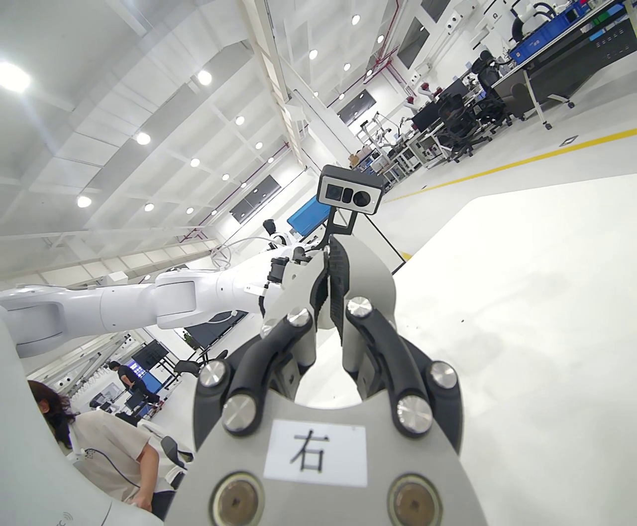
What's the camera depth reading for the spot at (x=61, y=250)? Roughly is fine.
Approximately 12 feet.
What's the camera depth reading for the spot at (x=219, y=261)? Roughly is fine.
Approximately 20 feet.
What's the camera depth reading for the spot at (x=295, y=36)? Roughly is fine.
Approximately 13 feet.
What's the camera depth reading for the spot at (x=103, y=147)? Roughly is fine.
Approximately 10 feet.
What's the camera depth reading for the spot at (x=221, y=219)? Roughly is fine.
Approximately 21 feet.
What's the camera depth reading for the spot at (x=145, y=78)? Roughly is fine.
Approximately 9 feet.
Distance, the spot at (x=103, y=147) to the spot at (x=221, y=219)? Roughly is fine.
Approximately 11 feet.
